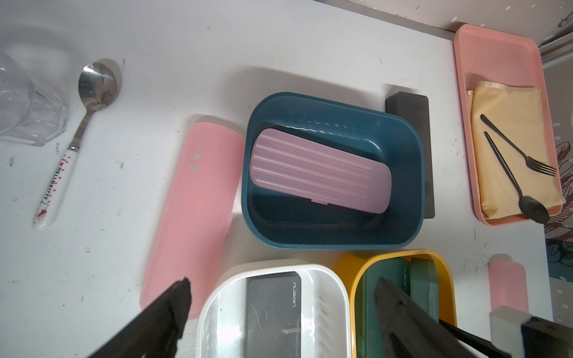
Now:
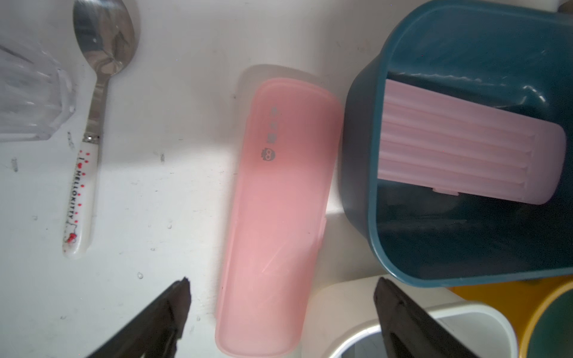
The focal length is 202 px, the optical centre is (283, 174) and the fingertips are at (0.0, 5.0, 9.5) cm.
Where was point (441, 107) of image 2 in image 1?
[304, 146]
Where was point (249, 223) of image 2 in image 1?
[176, 211]
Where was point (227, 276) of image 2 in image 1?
[155, 250]
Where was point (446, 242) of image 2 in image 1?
[317, 235]
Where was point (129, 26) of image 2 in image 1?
[114, 87]
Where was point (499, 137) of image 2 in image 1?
[348, 168]
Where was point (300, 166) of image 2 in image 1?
[215, 176]
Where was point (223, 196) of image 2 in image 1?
[162, 195]
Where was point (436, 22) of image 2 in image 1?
[282, 101]
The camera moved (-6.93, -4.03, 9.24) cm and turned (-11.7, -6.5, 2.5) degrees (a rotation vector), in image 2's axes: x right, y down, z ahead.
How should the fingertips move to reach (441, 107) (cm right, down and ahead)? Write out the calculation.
Same point in image 1: (304, 146)
Lens distortion: small
Corrected for the turn = (304, 146) rotated by (11.7, 6.5, -2.5) degrees = (327, 100)
Shift in x = 327 − 441 = -114 px
Pixels from centre = 327 − 283 = 44 px
Depth = (focal length × move right − pixels from centre × move ahead) / shift = (202 × (-6.93) − 44 × 9.24) / (-114) = (-1399.86 − 406.56) / (-114) = -1806.42 / (-114) = 15.8 cm
Right of the camera ≈ 12.5 cm
Down from the camera ≈ -5.0 cm
From the fingertips = (right, down, depth) − fingertips = (12.5, -5.0, 15.8) − (0.0, 5.0, 9.5) = (12.5, -10.0, 6.3) cm
Is that point where the fingertips would close? no
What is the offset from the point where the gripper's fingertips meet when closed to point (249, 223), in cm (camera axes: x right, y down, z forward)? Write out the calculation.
Same point in image 1: (176, 211)
Lens distortion: small
Corrected for the turn = (176, 211) rotated by (11.7, 6.5, -2.5) degrees = (206, 172)
Shift in y = 172 − 223 = -51 px
Pixels from centre = 172 − 174 = -2 px
Depth = (focal length × move down − pixels from centre × move ahead) / shift = (202 × (-4.03) − (-2) × 9.24) / (-51) = (-814.06 − (-18.48)) / (-51) = -795.58 / (-51) = 15.6 cm
Right of the camera ≈ -2.6 cm
Down from the camera ≈ 3.5 cm
From the fingertips = (right, down, depth) − fingertips = (-2.6, 3.5, 15.6) − (0.0, 5.0, 9.5) = (-2.6, -1.5, 6.1) cm
Is that point where the fingertips would close? no
